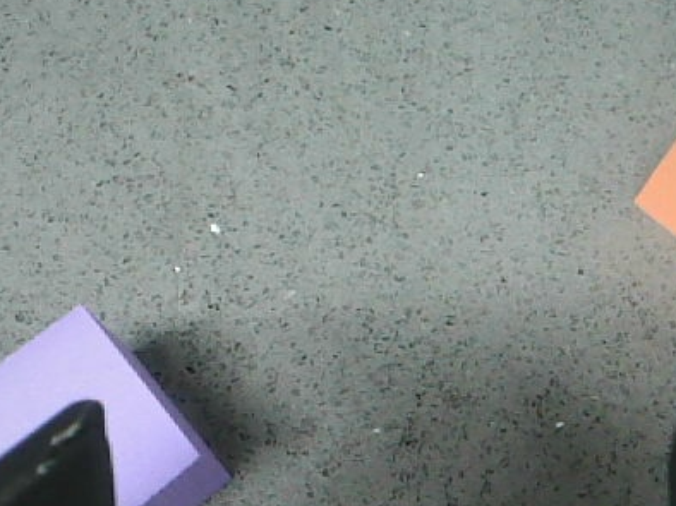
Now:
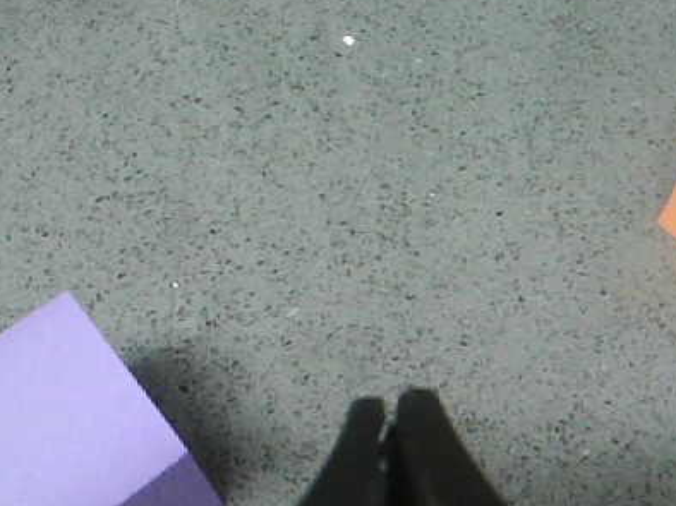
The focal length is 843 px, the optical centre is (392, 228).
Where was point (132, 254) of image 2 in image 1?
[136, 239]
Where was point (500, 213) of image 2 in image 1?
[485, 194]
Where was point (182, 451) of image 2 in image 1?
[195, 455]
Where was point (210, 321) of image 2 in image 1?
[212, 304]
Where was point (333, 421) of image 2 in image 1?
[329, 398]
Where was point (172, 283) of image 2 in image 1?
[174, 268]
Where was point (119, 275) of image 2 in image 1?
[124, 260]
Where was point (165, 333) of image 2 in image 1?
[170, 317]
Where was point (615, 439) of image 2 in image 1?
[586, 412]
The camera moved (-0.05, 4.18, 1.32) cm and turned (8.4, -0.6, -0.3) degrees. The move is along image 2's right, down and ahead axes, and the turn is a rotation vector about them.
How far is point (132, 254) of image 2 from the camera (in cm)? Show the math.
Match in image 1: (136, 239)
Lens distortion: small
Without the rotation = (136, 239) rotated by (-8.4, 0.6, 0.3) degrees = (142, 362)
Disparity in y = 362 − 254 = 108 px
Pixels from centre = 362 − 228 = 134 px
Depth = (focal length × move down − pixels from centre × move ahead) ÷ disparity = (843 × 4.18 − 134 × 1.32) ÷ 108 = (3523.74 − 176.88) ÷ 108 = 3346.86 ÷ 108 = 31.0 cm
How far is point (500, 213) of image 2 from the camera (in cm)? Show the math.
Match in image 1: (485, 194)
Lens distortion: small
Without the rotation = (485, 194) rotated by (-8.4, 0.6, 0.3) degrees = (494, 318)
Disparity in y = 318 − 213 = 105 px
Pixels from centre = 318 − 228 = 90 px
Depth = (focal length × move down − pixels from centre × move ahead) ÷ disparity = (843 × 4.18 − 90 × 1.32) ÷ 105 = (3523.74 − 118.8) ÷ 105 = 3404.94 ÷ 105 = 32.4 cm
